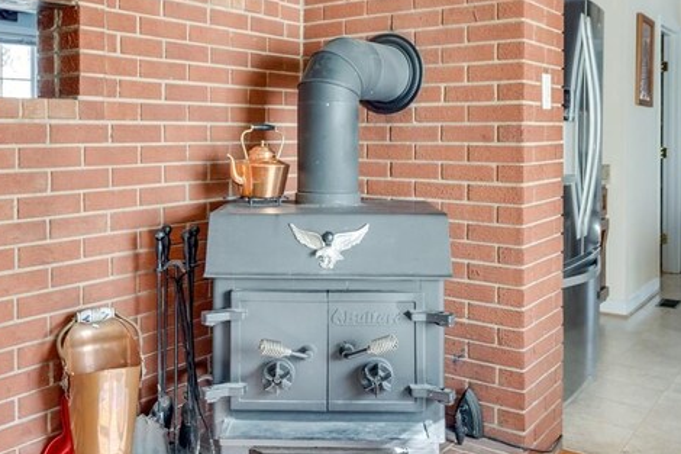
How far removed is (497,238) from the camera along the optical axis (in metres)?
2.42

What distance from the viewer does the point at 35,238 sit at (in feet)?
6.33

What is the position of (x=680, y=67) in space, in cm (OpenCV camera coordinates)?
(275, -129, 623)

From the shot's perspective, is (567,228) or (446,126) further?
(567,228)

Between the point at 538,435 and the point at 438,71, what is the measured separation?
1.24 m

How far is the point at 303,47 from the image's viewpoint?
2.79m

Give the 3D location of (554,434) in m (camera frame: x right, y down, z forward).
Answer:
(0.74, 0.72, 2.69)

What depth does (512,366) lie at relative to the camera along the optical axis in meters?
2.43

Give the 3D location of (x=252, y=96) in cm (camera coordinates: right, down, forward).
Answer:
(-30, -45, 259)

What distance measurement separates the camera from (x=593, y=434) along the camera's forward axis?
2.95 m

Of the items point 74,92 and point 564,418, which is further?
point 564,418

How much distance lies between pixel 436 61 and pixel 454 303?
801 millimetres

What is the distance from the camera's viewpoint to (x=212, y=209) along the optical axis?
248 cm

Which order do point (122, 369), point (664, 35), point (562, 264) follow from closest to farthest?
point (122, 369), point (562, 264), point (664, 35)

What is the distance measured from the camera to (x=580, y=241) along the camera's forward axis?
3.23 m

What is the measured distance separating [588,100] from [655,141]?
8.77ft

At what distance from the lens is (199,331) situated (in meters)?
2.49

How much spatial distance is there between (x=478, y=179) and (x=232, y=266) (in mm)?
903

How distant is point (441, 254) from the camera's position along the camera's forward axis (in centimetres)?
202

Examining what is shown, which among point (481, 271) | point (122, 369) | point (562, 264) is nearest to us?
point (122, 369)

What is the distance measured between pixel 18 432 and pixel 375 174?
4.64 ft

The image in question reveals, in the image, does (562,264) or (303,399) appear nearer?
(303,399)

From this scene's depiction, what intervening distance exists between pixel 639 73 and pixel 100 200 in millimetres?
4161
